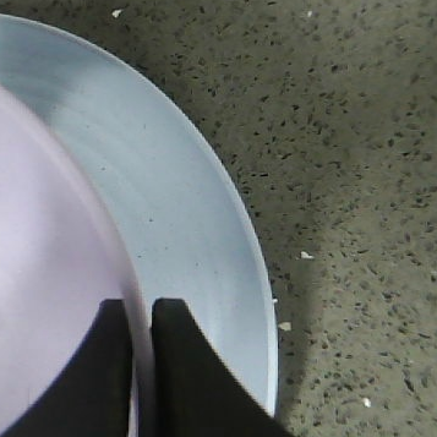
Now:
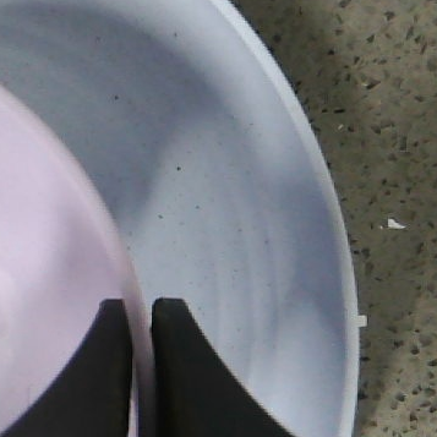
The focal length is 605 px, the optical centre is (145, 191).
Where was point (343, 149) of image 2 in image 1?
[268, 203]
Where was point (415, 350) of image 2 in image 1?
[325, 346]
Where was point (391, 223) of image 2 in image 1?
[303, 254]
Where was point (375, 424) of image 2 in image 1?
[300, 401]
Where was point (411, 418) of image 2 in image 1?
[325, 395]
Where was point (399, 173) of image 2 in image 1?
[307, 219]
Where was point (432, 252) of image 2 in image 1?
[333, 275]
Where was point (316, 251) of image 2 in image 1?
[249, 278]
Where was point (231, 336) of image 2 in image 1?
hidden
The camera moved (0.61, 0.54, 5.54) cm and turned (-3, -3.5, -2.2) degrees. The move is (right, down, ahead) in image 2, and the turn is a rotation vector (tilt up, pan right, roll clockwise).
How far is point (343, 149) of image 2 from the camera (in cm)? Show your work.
Match in image 1: (268, 203)
Lens distortion: small
With the camera's turn undone = (268, 203) rotated by (3, 3.5, 2.2) degrees = (307, 177)
Disparity in x = 307 - 343 = -36 px
Pixels from centre = 307 - 145 = 162 px
Depth = (focal length * move right - pixels from centre * move ahead) / disparity = (605 * 0.61 - 162 * 5.54) / (-36) = (369.05 - 897.48) / (-36) = -528.43 / (-36) = 14.7 cm
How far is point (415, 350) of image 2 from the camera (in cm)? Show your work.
Match in image 1: (325, 346)
Lens distortion: small
With the camera's turn undone = (325, 346) rotated by (3, 3.5, 2.2) degrees = (358, 323)
Disparity in x = 358 - 415 = -57 px
Pixels from centre = 358 - 145 = 213 px
Depth = (focal length * move right - pixels from centre * move ahead) / disparity = (605 * 0.61 - 213 * 5.54) / (-57) = (369.05 - 1180.02) / (-57) = -810.97 / (-57) = 14.2 cm
